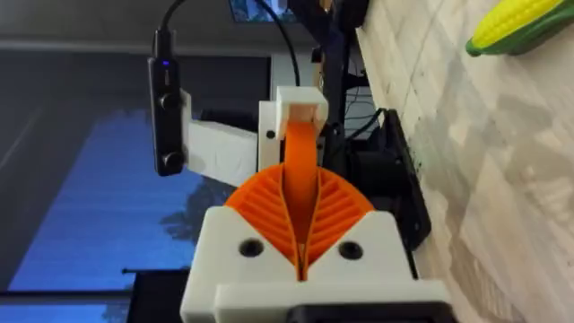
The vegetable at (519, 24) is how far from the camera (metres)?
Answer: About 0.21 meters
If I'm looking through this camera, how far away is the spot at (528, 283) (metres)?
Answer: About 0.23 meters
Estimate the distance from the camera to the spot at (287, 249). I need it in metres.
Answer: About 0.14 meters
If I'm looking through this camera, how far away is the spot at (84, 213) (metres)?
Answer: About 2.28 meters
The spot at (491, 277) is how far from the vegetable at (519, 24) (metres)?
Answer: About 0.20 meters
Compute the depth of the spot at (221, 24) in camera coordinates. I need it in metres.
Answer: About 3.06 meters
